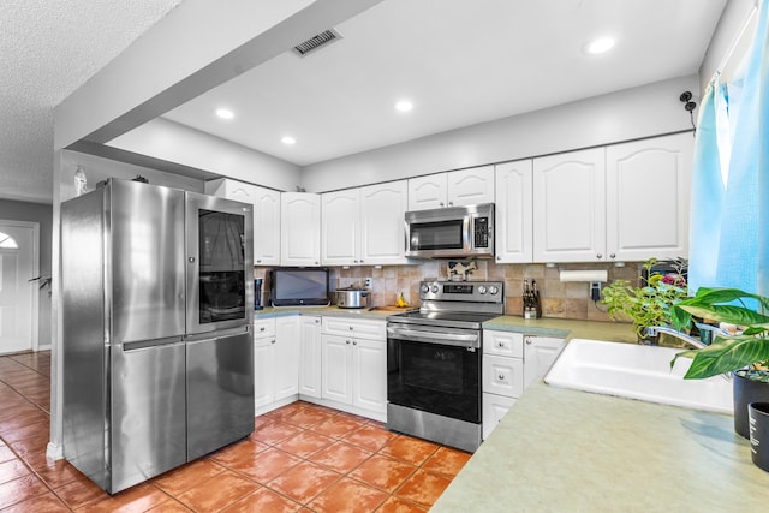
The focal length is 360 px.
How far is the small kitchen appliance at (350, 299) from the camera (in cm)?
354.3
